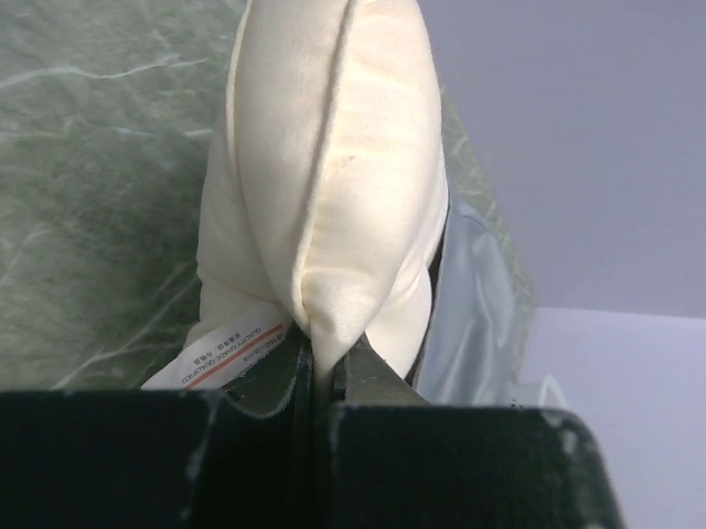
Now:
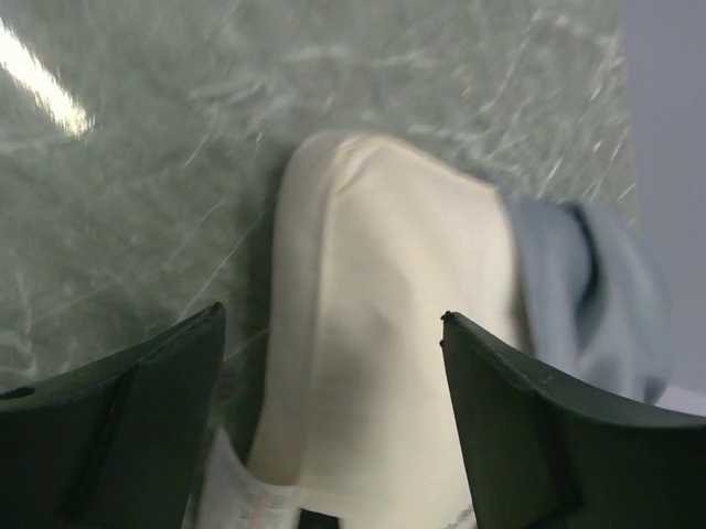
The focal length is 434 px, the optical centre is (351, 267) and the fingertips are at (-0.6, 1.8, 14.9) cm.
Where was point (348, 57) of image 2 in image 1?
[76, 72]
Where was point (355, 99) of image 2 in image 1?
[106, 115]
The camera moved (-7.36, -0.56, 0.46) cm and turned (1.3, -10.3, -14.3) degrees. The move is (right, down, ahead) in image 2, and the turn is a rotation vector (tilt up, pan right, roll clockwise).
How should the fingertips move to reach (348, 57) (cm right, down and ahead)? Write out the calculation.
Same point in image 1: (76, 72)
Lens distortion: small
With the camera's turn undone = (76, 72) rotated by (-1.3, 10.3, 14.3) degrees = (225, 51)
Parallax in x = 225 - 348 = -123 px
Pixels from centre = 225 - 351 = -126 px
Depth = (focal length · move right - pixels from centre · move ahead) / parallax = (434 · (-7.36) - (-126) · 0.46) / (-123) = (-3194.24 - (-57.96)) / (-123) = -3136.28 / (-123) = 25.5 cm
Right of the camera = (x - centre x) · depth / focal length = (348 - 351) · 25.5 / 434 = -0.2 cm
Down from the camera = (y - centre y) · depth / focal length = (57 - 267) · 25.5 / 434 = -12.3 cm
From the fingertips = (right, down, depth) - fingertips = (-0.2, -12.3, 25.5) - (-0.6, 1.8, 14.9) = (0.4, -14.1, 10.6) cm
Between the fingers? no
